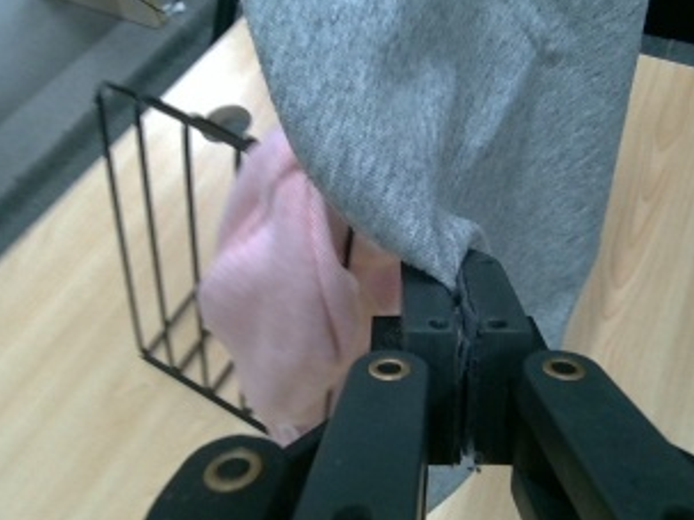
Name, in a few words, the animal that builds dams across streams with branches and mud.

A beaver

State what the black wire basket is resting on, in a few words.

On the wooden table

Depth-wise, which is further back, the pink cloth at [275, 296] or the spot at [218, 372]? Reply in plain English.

The spot at [218, 372] sits farther back.

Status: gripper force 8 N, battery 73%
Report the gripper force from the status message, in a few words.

8 N

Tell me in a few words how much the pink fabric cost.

Can't tell from the photo

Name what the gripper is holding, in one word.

Cloth

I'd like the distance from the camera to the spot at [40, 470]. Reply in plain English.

Around 35.0 centimetres.

